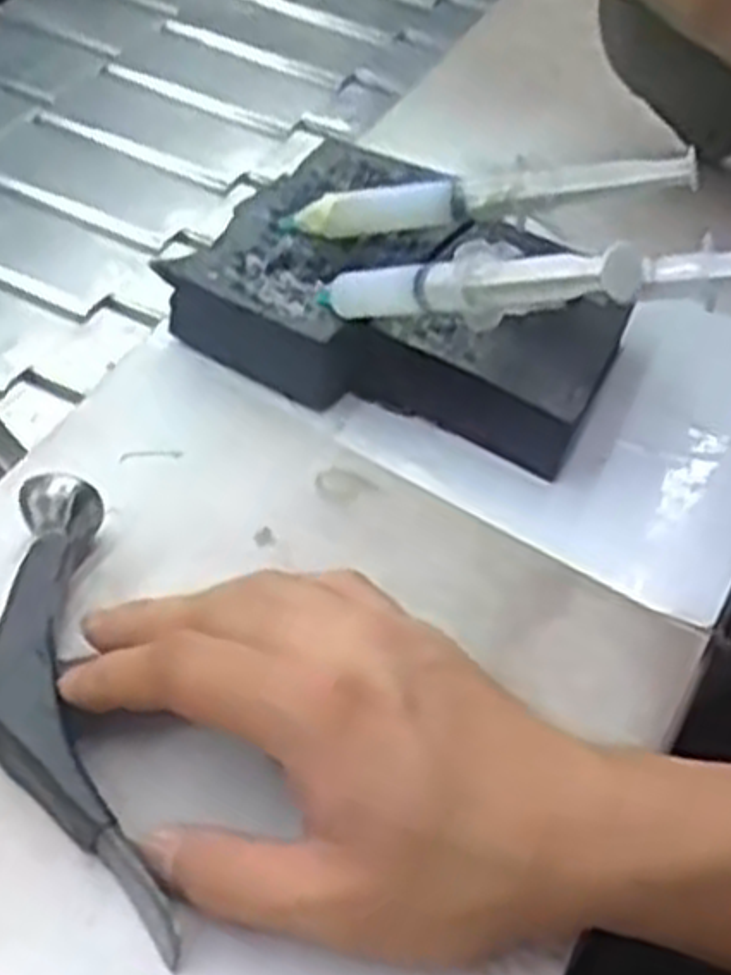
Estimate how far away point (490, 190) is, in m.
0.49
